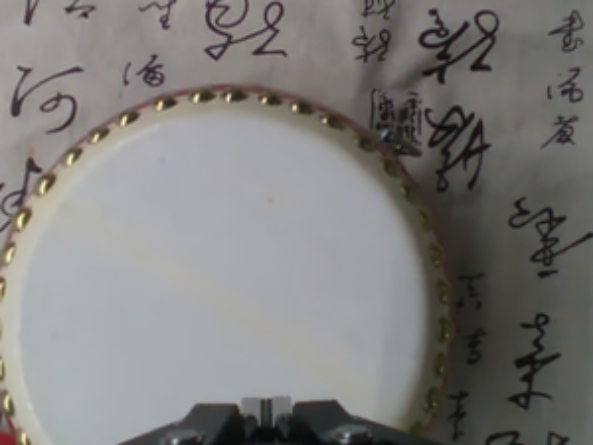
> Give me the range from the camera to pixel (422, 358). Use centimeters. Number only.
30.5
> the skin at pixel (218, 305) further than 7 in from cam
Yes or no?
Yes.
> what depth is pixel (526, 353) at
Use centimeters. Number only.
41.7
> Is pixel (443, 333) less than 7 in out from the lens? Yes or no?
No.
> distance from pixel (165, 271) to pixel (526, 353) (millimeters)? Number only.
194
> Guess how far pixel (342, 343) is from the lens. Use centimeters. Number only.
30.2
